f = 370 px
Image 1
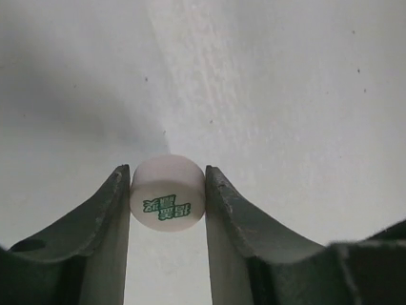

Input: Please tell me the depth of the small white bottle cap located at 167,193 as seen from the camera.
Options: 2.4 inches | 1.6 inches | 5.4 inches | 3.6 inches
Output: 5.4 inches
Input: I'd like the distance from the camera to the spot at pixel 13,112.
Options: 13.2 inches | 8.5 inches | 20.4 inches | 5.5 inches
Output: 5.5 inches
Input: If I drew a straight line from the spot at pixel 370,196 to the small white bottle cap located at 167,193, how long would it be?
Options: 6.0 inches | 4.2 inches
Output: 6.0 inches
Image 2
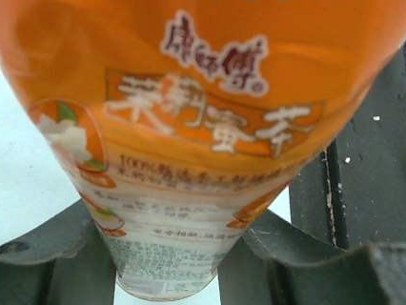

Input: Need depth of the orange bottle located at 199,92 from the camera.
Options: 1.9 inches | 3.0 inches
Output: 1.9 inches
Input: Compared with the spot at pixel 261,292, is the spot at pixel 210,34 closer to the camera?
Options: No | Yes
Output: Yes
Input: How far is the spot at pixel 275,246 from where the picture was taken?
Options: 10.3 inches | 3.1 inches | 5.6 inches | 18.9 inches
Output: 3.1 inches
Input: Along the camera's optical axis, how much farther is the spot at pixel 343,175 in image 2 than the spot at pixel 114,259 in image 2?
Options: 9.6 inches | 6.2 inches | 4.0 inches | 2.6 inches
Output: 6.2 inches
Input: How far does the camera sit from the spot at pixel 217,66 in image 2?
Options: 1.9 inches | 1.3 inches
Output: 1.9 inches
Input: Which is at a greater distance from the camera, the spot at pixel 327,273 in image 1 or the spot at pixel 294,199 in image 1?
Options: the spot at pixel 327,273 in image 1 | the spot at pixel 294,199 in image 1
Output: the spot at pixel 294,199 in image 1
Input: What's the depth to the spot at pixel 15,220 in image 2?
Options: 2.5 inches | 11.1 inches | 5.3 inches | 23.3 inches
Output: 11.1 inches
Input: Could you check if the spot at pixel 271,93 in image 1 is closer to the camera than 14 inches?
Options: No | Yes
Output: Yes
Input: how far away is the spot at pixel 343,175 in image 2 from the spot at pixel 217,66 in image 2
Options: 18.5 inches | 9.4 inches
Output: 9.4 inches
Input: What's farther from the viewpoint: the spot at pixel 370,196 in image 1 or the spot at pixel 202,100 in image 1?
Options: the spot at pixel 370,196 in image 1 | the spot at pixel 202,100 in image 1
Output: the spot at pixel 370,196 in image 1
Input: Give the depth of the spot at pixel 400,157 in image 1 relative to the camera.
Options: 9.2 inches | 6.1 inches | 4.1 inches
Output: 9.2 inches
